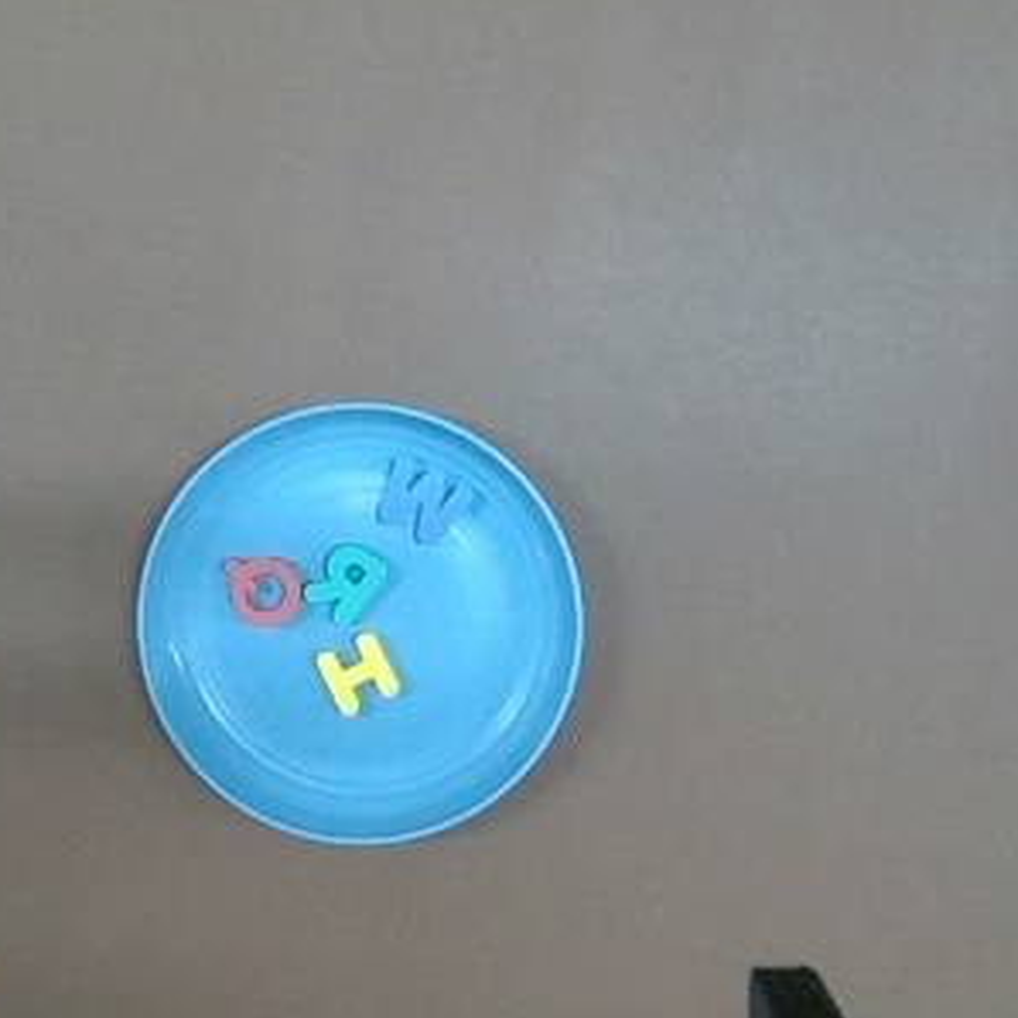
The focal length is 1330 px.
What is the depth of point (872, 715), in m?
0.607
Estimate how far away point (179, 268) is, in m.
0.600
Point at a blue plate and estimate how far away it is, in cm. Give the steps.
Pixel: (363, 620)
Opposite edges: (138, 623), (582, 623)
Size in pixels = 582 − 138 = 444 px
Physical size ≈ 19.8 cm
Distance from the camera = focal length × physical size ÷ size in pixels = 1330 × 19.8 ÷ 444 = 59.3 cm
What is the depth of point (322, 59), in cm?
59.1
